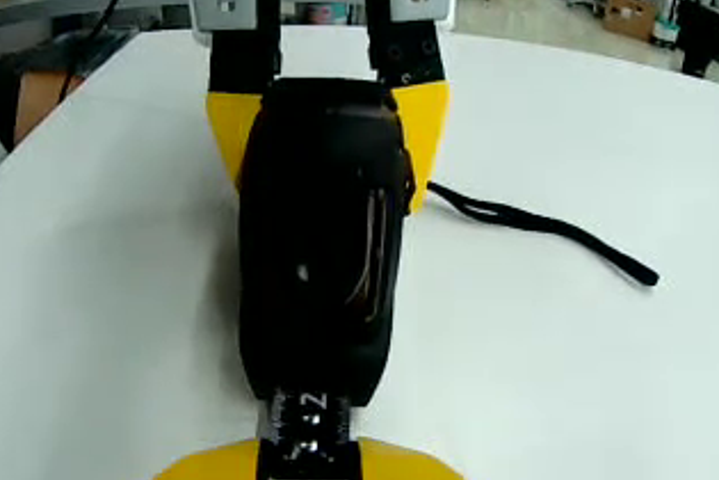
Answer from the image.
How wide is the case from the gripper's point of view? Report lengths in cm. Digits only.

4.1

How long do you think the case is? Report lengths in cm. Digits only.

8.9

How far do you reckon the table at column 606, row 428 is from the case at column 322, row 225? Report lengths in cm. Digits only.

12.4

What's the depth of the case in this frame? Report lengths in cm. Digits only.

11.7

